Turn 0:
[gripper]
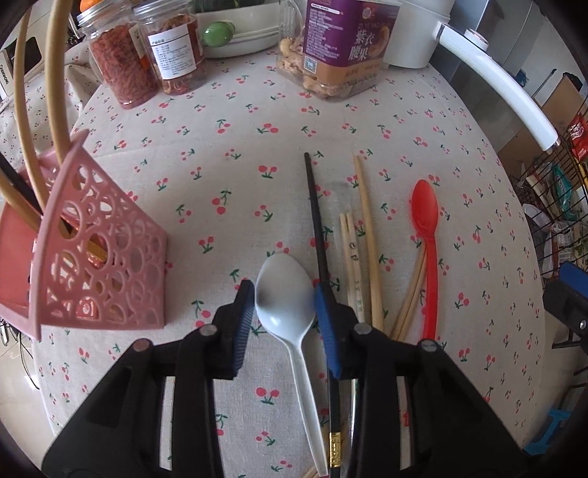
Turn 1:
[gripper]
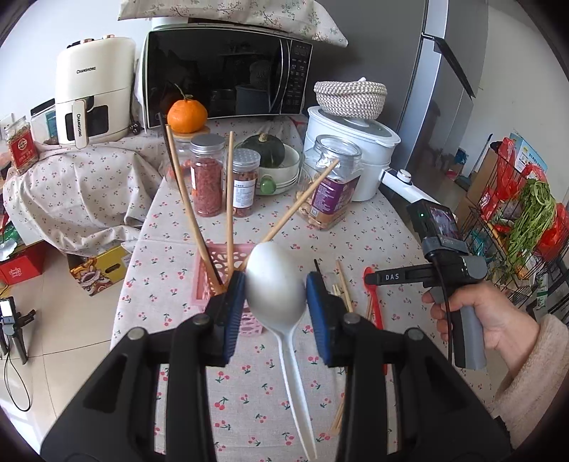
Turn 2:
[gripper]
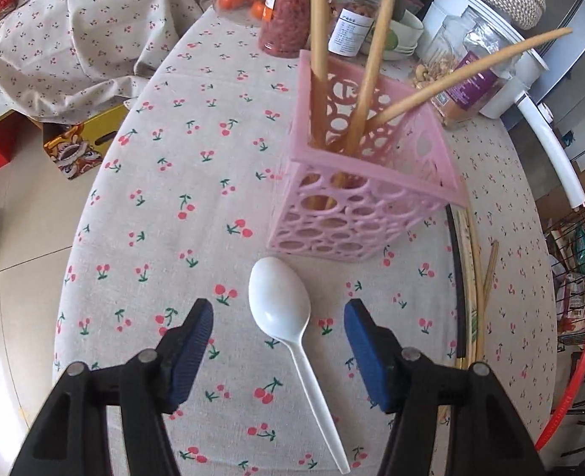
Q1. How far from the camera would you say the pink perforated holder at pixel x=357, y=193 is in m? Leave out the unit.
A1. 0.099

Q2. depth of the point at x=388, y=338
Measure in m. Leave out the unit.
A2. 0.086

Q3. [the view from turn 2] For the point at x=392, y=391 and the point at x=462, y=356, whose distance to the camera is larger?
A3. point at x=462, y=356

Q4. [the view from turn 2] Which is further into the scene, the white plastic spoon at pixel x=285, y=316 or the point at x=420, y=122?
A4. white plastic spoon at pixel x=285, y=316

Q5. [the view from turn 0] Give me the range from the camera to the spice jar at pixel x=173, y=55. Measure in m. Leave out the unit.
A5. 0.149

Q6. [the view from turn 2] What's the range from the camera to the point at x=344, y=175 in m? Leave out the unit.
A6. 0.093

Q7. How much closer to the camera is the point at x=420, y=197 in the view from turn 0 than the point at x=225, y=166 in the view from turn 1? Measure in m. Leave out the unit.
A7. 0.207

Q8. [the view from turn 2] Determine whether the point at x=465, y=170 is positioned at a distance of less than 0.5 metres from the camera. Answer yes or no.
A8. Yes

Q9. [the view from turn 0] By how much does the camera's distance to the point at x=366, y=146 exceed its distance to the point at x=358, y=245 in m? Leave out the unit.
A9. 0.031

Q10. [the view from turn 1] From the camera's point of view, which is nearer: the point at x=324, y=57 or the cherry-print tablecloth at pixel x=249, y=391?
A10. cherry-print tablecloth at pixel x=249, y=391

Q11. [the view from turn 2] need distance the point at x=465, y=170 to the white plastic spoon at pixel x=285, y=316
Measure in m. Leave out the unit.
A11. 0.275

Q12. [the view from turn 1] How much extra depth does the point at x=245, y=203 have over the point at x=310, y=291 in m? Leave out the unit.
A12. 0.293

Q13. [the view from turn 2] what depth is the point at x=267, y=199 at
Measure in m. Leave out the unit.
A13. 0.182

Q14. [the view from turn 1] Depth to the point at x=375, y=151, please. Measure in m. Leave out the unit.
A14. 0.401

